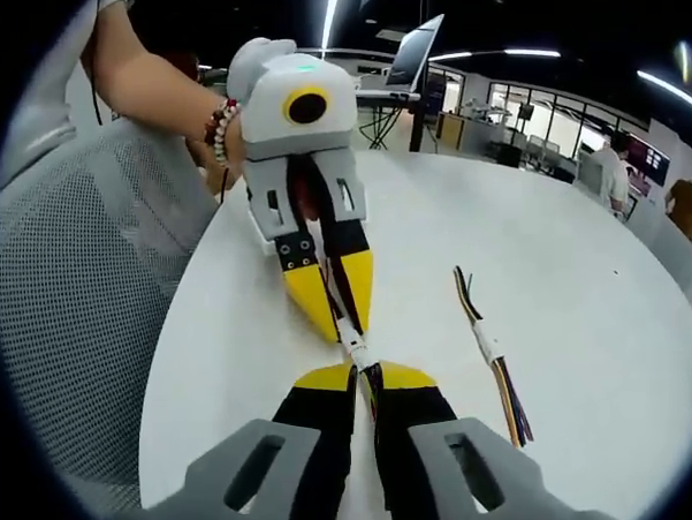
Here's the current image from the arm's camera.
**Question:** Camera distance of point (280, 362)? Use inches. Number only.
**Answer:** 5.5

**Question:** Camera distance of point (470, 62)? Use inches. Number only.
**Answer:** 159.9

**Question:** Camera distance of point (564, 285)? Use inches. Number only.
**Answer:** 7.8

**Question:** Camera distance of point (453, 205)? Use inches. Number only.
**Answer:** 12.9

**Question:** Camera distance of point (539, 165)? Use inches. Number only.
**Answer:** 145.1

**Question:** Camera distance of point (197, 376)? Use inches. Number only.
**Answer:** 4.9

